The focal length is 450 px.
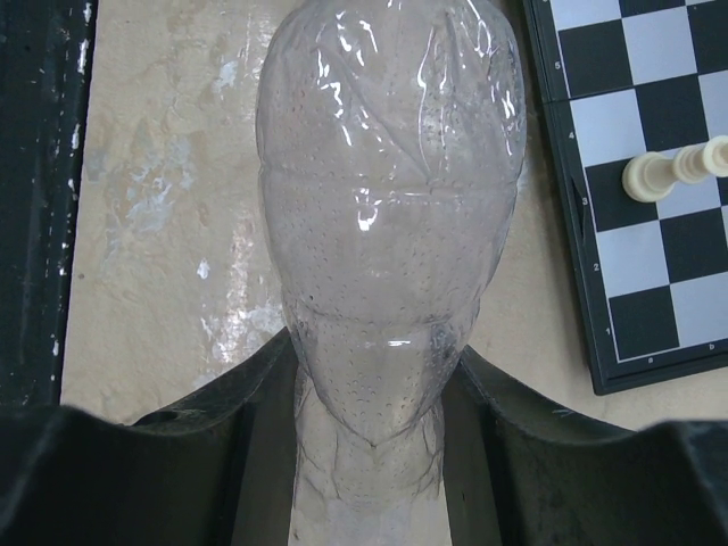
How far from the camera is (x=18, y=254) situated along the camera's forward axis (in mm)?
238

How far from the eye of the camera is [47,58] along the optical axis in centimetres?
23.5

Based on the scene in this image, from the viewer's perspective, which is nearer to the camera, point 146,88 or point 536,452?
point 536,452

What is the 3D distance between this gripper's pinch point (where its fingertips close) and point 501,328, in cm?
13.1

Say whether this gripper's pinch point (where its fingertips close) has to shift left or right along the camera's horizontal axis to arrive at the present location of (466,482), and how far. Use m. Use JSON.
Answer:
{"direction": "right", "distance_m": 0.021}

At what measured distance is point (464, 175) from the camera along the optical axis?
78 millimetres

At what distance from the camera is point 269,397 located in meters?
0.09

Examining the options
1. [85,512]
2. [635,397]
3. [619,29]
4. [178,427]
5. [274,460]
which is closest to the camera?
[85,512]

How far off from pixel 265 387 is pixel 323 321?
0.77 inches

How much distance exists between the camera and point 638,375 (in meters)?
0.24

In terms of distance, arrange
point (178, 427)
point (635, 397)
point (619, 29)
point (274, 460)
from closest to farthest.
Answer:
point (178, 427), point (274, 460), point (619, 29), point (635, 397)

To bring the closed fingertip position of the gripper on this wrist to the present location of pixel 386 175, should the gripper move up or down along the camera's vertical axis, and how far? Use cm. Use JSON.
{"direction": "up", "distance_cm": 3.6}

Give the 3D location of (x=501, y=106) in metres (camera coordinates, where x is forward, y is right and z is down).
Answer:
(0.079, 0.023, -0.031)

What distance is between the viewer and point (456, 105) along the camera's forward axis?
76 mm

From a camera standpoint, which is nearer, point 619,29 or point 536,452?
point 536,452

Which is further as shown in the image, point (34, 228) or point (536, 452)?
point (34, 228)

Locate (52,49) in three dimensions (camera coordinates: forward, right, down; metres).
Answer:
(0.235, -0.171, -0.123)

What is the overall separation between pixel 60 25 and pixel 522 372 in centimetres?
31.6

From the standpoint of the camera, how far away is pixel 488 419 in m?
0.08

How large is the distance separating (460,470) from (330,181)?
0.07 meters

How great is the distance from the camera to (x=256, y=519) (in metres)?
0.08

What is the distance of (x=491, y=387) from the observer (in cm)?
9.0

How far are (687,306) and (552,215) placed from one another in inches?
3.41

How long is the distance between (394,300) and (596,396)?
8.98 inches

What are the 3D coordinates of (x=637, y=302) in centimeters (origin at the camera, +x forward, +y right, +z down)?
(23.9, 14.2, 1.2)

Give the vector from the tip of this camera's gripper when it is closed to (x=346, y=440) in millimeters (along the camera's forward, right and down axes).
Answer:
(-52, -4, 17)

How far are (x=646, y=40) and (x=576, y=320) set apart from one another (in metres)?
0.15
